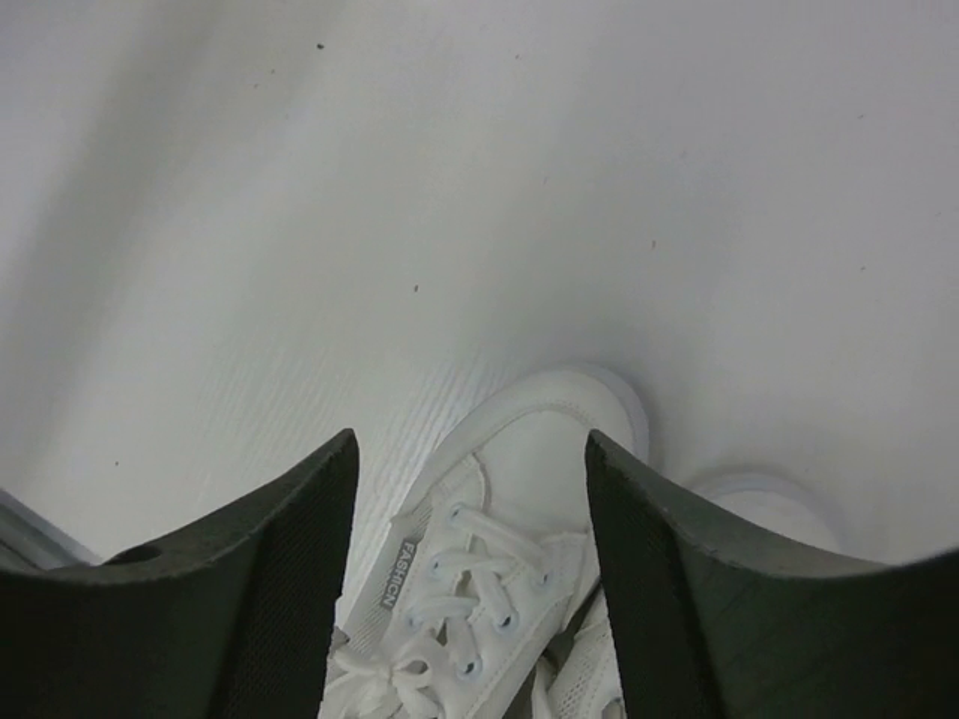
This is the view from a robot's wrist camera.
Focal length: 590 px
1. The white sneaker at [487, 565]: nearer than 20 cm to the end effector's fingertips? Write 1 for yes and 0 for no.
1
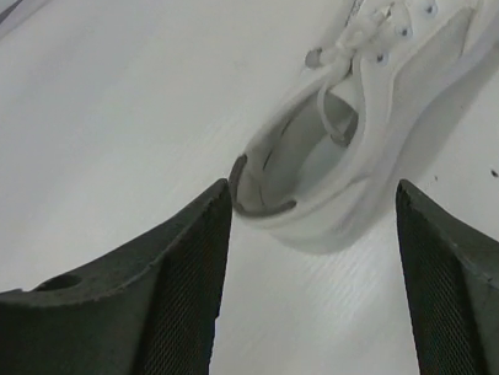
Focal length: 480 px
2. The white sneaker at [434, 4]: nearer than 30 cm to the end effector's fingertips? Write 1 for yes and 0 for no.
1
